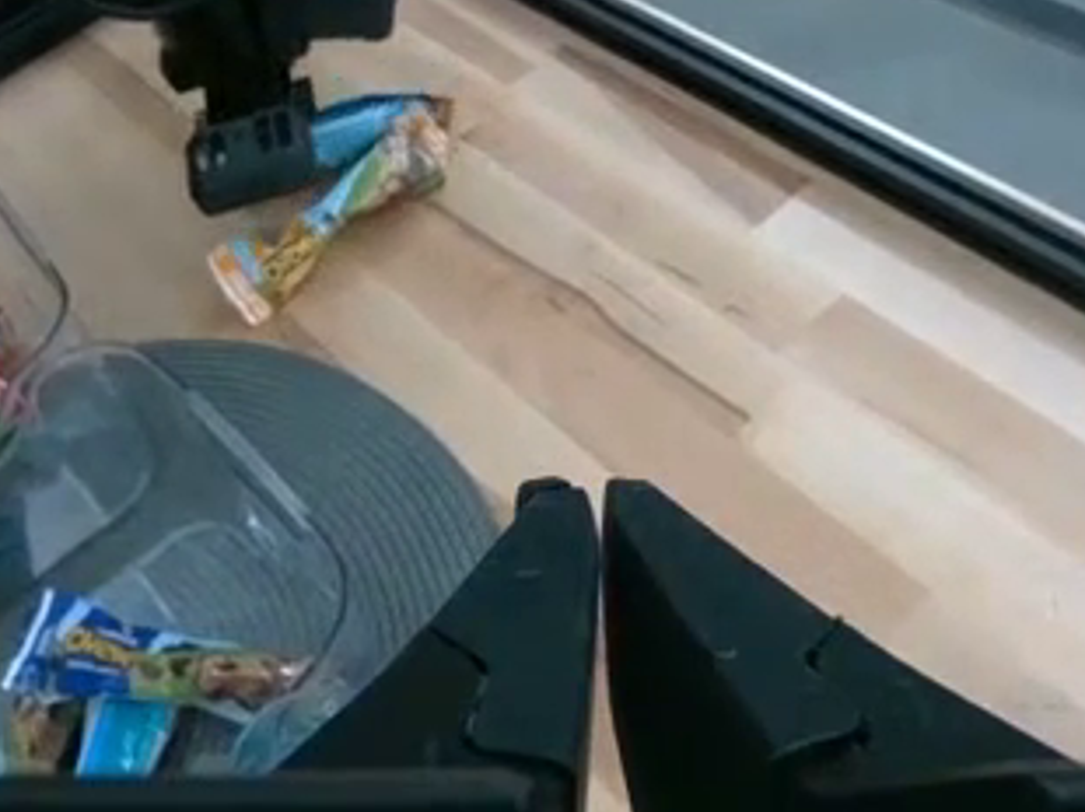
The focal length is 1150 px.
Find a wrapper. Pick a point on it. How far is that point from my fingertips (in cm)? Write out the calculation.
Where the fingertips would meet: at (618, 539), depth ≈ 10.9 cm
Wrapper: at (260, 267), depth ≈ 54.7 cm
Forward = object depth − fingertip depth = 54.7 − 10.9 = 43.8 cm
Right of the fingertips ≈ -12.8 cm
Down from the fingertips ≈ -5.5 cm
Straight-line distance = √(forward² + right² + down²) = √(43.8² + (-12.8)² + (-5.5)²) = 46.0 cm
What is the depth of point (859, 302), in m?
0.488
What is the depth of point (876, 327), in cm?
47.9
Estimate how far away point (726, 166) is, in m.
0.552
